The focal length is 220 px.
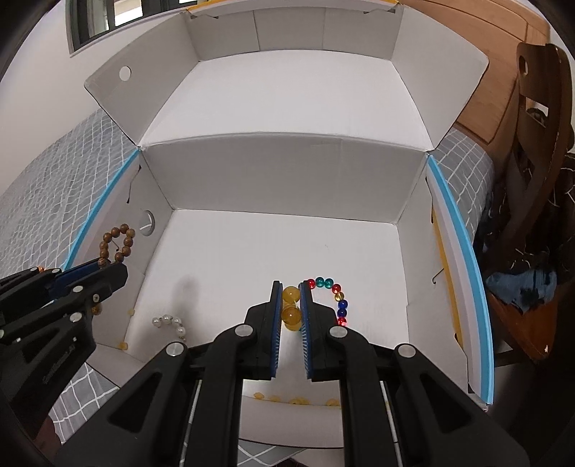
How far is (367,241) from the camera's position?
0.858 feet

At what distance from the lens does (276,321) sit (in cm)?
8.4

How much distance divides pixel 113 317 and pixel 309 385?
223 mm

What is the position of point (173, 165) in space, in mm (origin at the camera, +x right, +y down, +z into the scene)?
(-143, -82, 228)

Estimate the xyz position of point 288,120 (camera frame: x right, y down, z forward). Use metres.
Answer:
(-0.005, -0.111, 0.197)

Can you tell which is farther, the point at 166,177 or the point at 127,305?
the point at 166,177

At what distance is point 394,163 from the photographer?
20.0 centimetres

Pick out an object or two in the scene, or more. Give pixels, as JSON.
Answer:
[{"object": "dark wooden chair", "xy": [532, 180]}, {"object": "multicoloured bead bracelet", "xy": [336, 298]}]

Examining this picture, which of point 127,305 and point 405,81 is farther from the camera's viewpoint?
point 405,81

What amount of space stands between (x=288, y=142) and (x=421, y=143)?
13.3 centimetres

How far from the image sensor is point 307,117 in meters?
0.197

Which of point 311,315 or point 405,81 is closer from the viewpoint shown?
point 311,315

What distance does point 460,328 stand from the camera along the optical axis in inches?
4.44

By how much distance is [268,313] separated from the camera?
8.9 cm

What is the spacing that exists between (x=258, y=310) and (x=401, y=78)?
340 mm

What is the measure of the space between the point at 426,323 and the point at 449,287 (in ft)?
0.162

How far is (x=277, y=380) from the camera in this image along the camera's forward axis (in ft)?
0.576

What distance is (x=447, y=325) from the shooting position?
13.1cm
